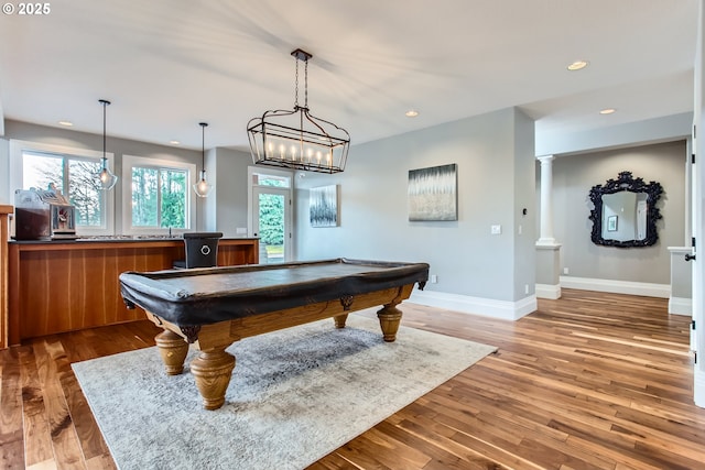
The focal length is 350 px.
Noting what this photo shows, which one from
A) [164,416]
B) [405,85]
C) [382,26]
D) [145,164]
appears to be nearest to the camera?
[164,416]

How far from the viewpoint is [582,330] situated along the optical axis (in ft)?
12.4

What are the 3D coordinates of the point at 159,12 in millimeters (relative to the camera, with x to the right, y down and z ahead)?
(-1332, -1533, 2391)

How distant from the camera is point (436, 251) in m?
5.05

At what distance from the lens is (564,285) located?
665 cm

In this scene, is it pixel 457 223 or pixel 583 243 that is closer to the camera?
pixel 457 223

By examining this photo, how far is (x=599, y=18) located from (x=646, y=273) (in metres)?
5.10

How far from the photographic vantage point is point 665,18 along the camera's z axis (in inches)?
96.3

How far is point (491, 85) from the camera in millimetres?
3627

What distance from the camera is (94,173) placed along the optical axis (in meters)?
5.60

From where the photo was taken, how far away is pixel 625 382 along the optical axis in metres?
2.49

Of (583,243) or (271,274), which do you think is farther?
(583,243)

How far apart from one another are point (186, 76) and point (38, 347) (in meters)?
2.91

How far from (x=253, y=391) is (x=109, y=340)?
2082mm

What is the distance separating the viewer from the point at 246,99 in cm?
405

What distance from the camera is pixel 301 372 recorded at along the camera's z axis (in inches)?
103

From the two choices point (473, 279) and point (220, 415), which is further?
point (473, 279)

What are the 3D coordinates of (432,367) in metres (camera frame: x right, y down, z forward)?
(0.63, 1.04, 2.72)

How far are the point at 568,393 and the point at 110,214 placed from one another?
646 cm

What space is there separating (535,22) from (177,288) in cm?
307

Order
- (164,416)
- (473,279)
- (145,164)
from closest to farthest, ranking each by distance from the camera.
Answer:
(164,416) → (473,279) → (145,164)

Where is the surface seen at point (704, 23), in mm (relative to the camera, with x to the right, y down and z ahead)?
(2118, -1273, 2088)

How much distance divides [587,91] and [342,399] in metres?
4.01
